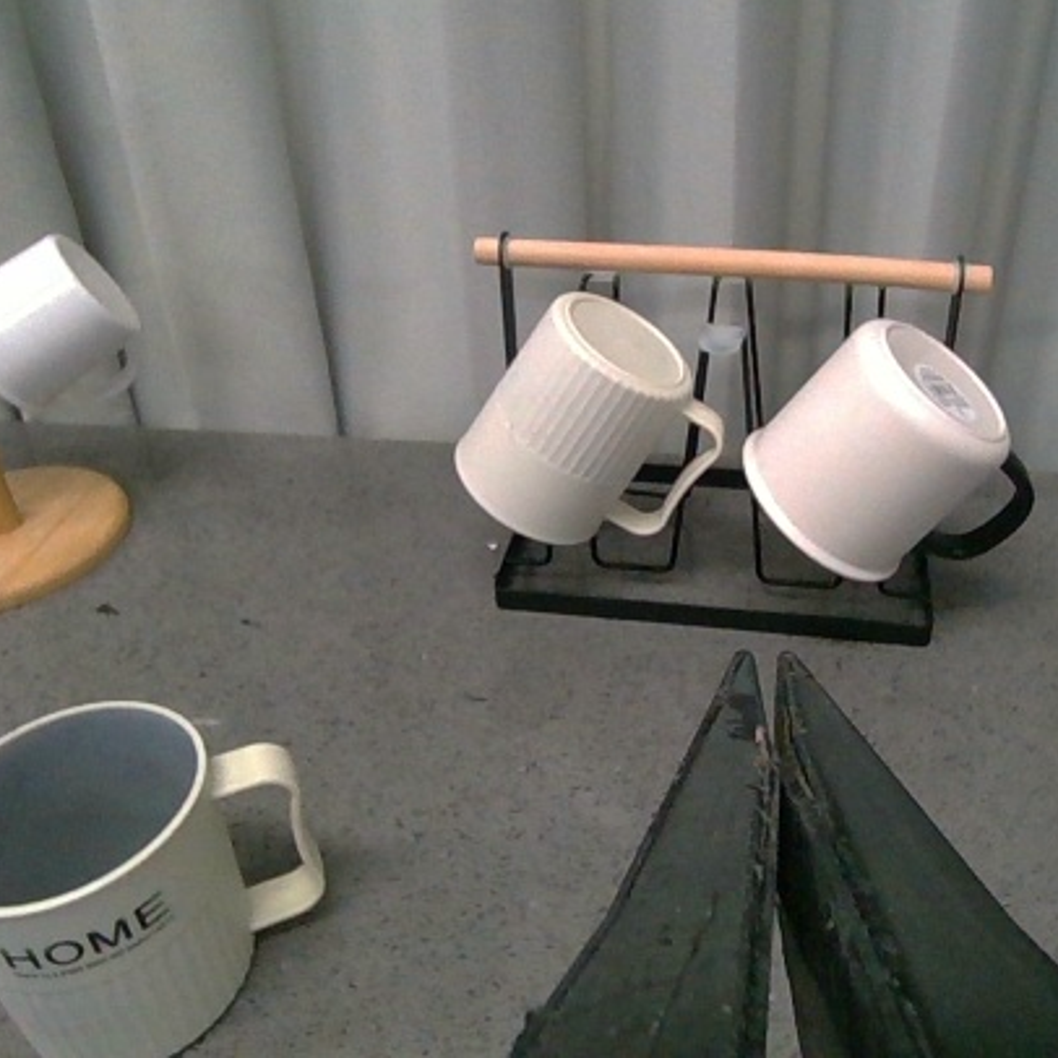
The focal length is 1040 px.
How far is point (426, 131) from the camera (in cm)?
58.1
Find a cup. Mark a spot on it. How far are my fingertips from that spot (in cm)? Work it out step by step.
Where the fingertips would meet: pixel (734, 678), depth ≈ 10.0 cm
Cup: pixel (74, 856), depth ≈ 35.8 cm
Ahead = object depth - fingertip depth = 35.8 - 10.0 = 25.8 cm
Right of the fingertips ≈ -20.9 cm
Down from the fingertips ≈ 12.1 cm
Distance = √(ahead² + right² + down²) = √(25.8² + (-20.9)² + 12.1²) = 35.3 cm
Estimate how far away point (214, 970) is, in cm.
34.2
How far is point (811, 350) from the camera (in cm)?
56.5
